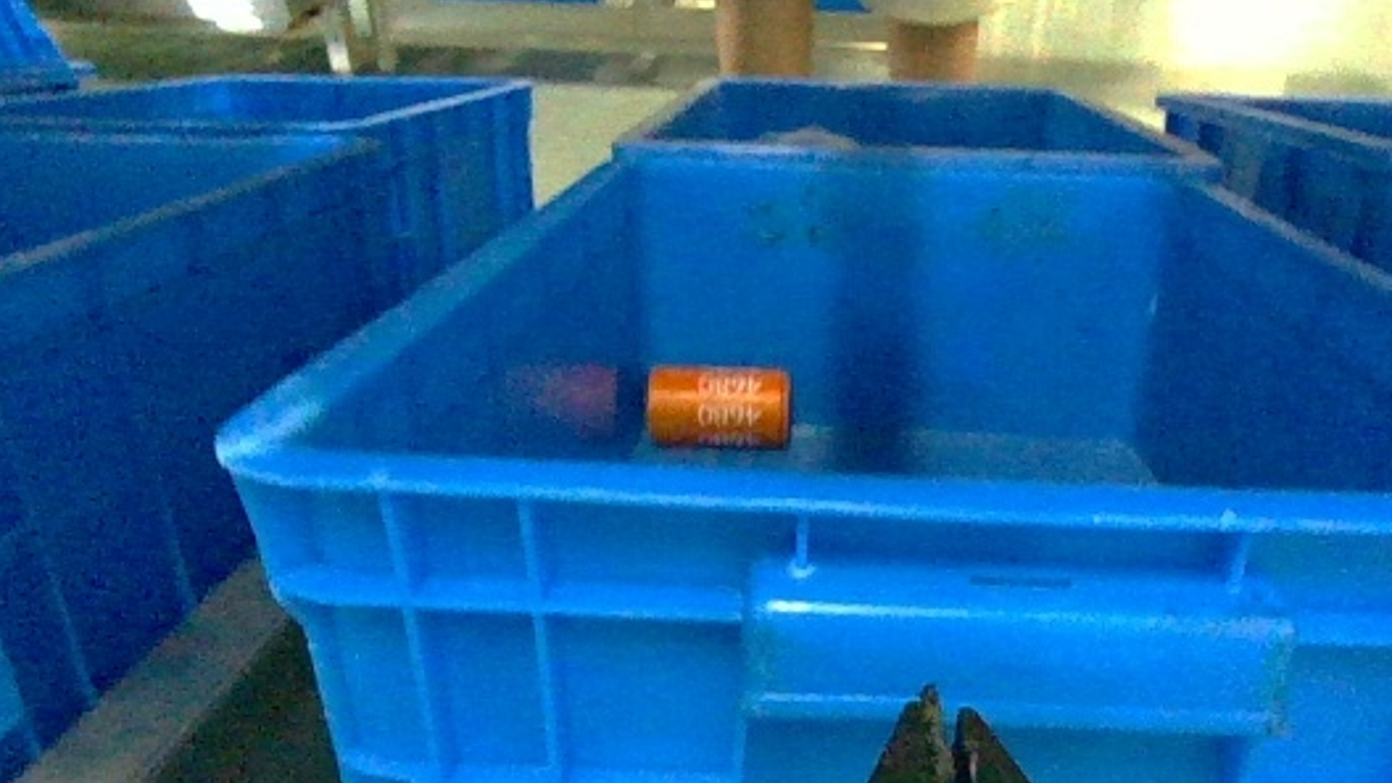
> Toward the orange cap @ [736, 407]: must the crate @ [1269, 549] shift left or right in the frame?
Left.
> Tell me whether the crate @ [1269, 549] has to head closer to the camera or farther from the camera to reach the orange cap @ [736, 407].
Farther.
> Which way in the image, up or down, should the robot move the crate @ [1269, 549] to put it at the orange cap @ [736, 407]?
Up.
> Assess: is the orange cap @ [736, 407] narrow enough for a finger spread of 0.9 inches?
No.
